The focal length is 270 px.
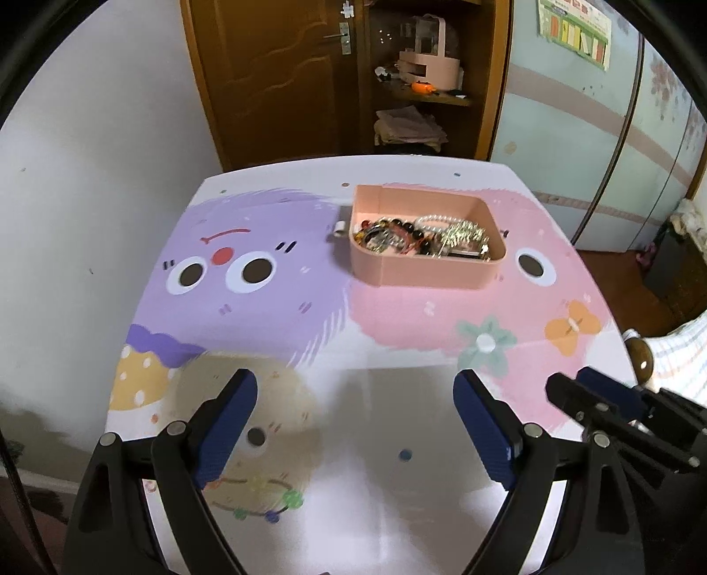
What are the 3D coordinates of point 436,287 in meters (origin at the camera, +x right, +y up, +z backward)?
(0.094, 0.014, -0.290)

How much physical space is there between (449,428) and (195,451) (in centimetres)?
20.3

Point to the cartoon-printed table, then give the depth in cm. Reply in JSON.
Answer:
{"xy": [397, 464], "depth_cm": 19.1}

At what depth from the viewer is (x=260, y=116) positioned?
119.4cm

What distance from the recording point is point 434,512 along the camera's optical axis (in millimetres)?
163

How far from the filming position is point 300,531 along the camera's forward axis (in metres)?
0.16

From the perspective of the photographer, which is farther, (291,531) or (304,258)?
(304,258)

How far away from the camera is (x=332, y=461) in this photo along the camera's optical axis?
0.640 ft

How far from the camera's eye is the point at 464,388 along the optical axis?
10.0 cm

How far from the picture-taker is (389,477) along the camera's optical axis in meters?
0.18

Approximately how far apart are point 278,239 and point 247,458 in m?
0.27

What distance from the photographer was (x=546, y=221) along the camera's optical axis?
1.208 ft

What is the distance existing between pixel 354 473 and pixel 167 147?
1.34 meters

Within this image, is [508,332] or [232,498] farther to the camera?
[508,332]

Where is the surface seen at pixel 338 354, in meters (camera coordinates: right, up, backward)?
(-0.012, -0.051, -0.251)

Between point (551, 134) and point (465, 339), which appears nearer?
point (465, 339)

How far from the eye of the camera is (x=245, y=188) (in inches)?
17.19

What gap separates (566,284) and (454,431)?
0.26 meters
